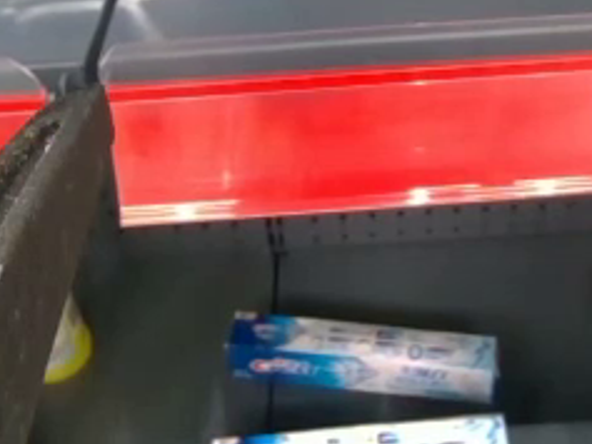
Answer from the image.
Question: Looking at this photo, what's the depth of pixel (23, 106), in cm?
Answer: approximately 23.2 centimeters

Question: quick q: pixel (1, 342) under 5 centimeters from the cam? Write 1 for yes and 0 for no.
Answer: 0

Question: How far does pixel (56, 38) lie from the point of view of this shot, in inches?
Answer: approximately 9.6 inches

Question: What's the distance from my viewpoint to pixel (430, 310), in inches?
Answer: approximately 26.1 inches

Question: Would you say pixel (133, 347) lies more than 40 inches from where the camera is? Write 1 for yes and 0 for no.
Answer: 0

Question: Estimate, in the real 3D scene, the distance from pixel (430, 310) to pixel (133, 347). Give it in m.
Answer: approximately 0.240 meters

